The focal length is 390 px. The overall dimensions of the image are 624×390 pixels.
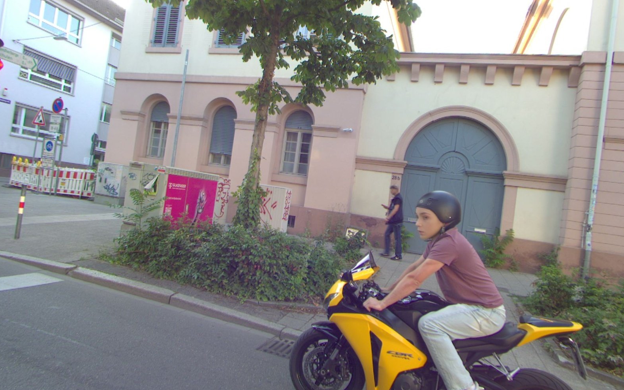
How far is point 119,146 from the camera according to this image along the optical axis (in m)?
14.1

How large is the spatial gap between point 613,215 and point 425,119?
503 centimetres

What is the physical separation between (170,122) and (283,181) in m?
4.61

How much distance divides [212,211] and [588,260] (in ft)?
28.7

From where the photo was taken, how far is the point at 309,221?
11.6m

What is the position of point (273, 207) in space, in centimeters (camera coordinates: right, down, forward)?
(-89, 27, 907)

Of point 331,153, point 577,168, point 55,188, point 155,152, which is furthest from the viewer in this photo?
point 55,188

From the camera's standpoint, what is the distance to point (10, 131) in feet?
69.9

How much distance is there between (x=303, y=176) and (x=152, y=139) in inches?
243

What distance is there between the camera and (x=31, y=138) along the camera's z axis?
22.7m

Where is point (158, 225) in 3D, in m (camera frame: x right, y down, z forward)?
(-2.36, 0.45, 5.99)

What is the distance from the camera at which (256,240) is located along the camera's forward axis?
5420 millimetres

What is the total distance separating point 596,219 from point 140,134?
14076mm

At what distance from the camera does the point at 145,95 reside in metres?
13.8

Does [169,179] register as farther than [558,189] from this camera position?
No

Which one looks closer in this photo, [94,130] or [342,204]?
[342,204]

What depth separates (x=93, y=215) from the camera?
425 inches

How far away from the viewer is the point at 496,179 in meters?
10.7

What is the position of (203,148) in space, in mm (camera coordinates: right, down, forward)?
(-3686, -1530, 13224)

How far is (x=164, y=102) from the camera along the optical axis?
1404 cm

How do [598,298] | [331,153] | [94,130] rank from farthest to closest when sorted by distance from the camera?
[94,130], [331,153], [598,298]

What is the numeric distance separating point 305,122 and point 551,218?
7354 millimetres

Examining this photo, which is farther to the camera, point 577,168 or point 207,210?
point 577,168
